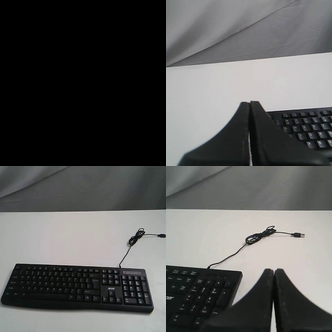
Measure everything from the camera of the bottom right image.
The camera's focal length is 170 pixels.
Operator check: the plug at pixel column 298, row 235 left or right of TCP?
A) right
B) left
-> A
to point at the keyboard at pixel column 196, row 294 how must the gripper move in left right and up down
A) left 13.0 cm; up 11.3 cm
B) right 13.0 cm; up 11.3 cm
C) left 13.0 cm; down 11.3 cm
D) right 13.0 cm; down 11.3 cm
-> C
Along the gripper's forward direction, how far do the fingertips have left to the plug at pixel column 298, row 235?
A) 114.3 cm
B) 63.7 cm
C) 204.9 cm
D) 35.5 cm
-> D
Would the gripper still be short of the keyboard at pixel column 196, row 294 after advancing 30 cm in the direction it points?
A) Yes
B) No
-> B
